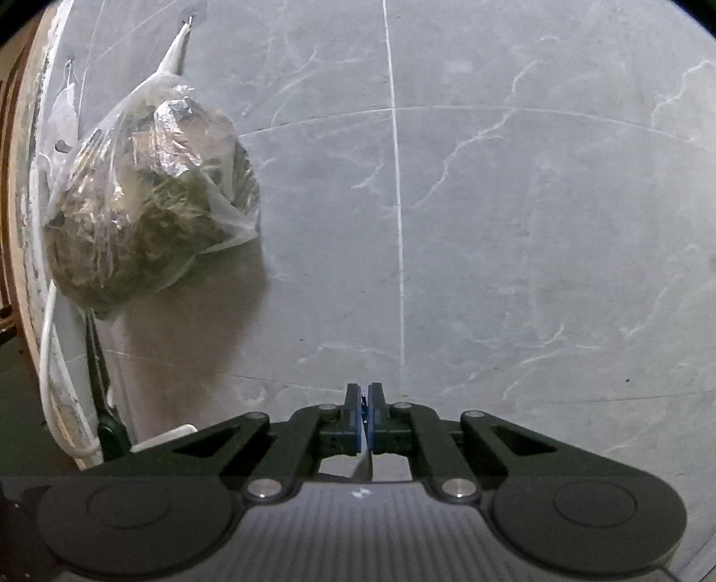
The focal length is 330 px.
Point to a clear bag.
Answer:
(148, 202)

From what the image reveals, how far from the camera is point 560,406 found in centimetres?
31.1

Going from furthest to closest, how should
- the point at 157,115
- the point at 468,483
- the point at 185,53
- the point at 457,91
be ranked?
the point at 185,53
the point at 457,91
the point at 157,115
the point at 468,483

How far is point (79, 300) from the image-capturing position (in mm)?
266

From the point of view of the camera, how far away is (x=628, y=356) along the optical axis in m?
0.274

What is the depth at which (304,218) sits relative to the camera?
323mm

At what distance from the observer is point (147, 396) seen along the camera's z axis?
492mm

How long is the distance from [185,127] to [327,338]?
0.255 m

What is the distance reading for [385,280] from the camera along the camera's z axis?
12.66 inches

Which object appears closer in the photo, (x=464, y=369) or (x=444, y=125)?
(x=444, y=125)

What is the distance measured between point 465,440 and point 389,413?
2.6 centimetres

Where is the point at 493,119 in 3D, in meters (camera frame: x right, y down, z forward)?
(0.120, -0.170, 0.248)

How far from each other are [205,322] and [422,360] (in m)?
0.272

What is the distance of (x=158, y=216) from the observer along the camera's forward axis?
0.234 meters

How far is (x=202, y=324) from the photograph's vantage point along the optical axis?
1.316 ft

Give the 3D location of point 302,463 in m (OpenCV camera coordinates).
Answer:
(-0.013, 0.034, 0.067)

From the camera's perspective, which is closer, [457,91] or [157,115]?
[157,115]

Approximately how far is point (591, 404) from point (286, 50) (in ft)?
1.667
